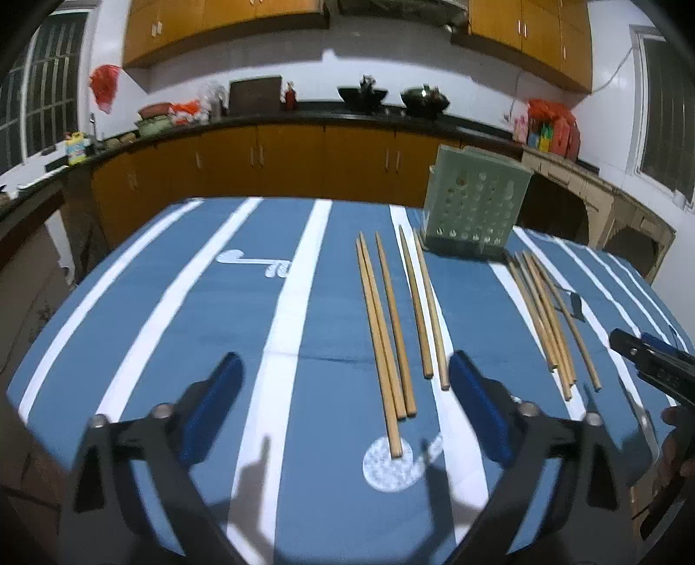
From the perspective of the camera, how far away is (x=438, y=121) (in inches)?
61.12

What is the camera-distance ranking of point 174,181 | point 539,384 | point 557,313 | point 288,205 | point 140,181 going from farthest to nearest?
1. point 174,181
2. point 140,181
3. point 288,205
4. point 557,313
5. point 539,384

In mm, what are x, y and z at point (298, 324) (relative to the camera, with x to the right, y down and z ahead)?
(-42, 36, 230)

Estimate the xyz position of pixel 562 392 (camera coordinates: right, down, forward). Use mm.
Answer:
(201, 101, 172)

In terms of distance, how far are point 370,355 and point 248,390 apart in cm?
9.9

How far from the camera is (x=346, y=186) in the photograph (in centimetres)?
146.0

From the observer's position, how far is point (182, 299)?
0.240 meters

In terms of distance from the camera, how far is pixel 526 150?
114.4 cm

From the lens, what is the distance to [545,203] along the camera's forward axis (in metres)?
1.386

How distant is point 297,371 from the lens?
19.1 cm

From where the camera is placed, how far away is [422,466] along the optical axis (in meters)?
0.136

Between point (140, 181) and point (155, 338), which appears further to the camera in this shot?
point (140, 181)

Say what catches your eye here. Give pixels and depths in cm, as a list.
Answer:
- striped counter (209, 322): 22.2 cm

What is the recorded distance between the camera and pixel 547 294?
0.927 ft

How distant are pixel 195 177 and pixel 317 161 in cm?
80.5

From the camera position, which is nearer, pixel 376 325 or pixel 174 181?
pixel 376 325

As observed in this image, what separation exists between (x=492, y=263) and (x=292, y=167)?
1334 mm

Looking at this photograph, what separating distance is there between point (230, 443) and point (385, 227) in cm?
35.2
